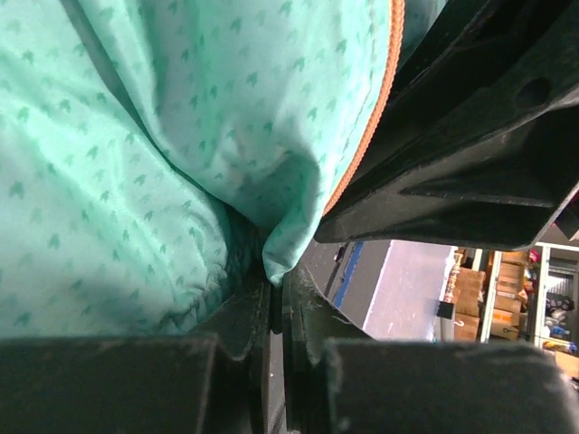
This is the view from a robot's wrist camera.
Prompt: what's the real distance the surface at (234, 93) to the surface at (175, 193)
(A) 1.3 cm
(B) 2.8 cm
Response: B

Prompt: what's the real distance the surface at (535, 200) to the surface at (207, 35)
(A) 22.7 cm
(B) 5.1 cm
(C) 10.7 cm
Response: C

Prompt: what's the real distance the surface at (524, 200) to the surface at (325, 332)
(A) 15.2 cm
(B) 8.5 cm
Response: B

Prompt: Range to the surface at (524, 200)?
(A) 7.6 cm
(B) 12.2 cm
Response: B

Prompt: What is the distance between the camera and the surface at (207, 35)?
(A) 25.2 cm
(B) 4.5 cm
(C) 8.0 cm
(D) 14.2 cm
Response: C

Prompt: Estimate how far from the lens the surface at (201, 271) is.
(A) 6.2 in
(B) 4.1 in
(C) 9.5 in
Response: B

